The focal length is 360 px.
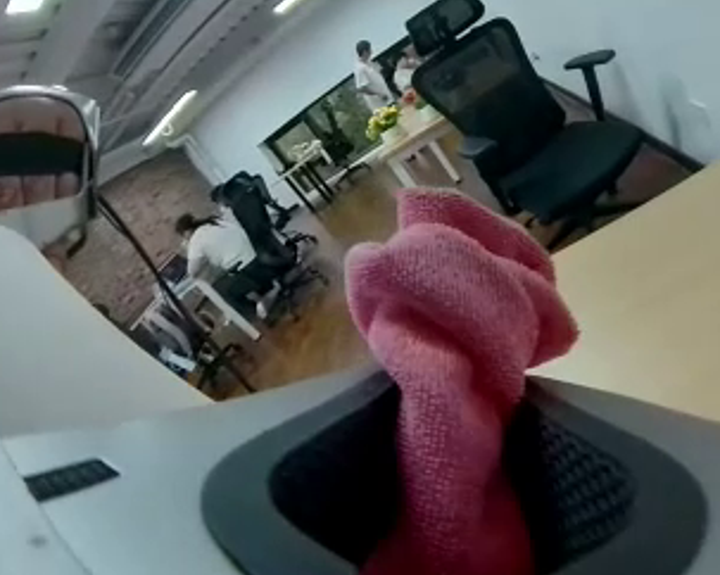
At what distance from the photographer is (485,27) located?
3.747 ft

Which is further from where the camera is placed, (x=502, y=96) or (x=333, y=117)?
(x=333, y=117)

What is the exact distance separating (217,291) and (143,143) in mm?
2845

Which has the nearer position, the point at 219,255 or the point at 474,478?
the point at 474,478

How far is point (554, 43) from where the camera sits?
175.5cm

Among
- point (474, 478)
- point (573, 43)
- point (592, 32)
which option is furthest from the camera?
point (573, 43)

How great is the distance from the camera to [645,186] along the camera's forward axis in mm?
1197

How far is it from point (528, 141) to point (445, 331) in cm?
147.6

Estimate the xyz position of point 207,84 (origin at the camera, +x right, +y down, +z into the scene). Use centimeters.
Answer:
(-216.7, -253.4, 429.7)

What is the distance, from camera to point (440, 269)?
0.306 feet

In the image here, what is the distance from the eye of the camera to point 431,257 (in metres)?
0.095

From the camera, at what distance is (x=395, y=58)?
3819 mm

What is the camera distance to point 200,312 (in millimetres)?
3383

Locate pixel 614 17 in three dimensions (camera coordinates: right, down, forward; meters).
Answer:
(0.997, -1.077, 0.922)

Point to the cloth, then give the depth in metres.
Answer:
(452, 312), 0.089 metres

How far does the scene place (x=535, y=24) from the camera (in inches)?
73.24

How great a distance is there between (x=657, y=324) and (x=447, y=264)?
1.076 ft

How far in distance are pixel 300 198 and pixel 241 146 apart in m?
1.087
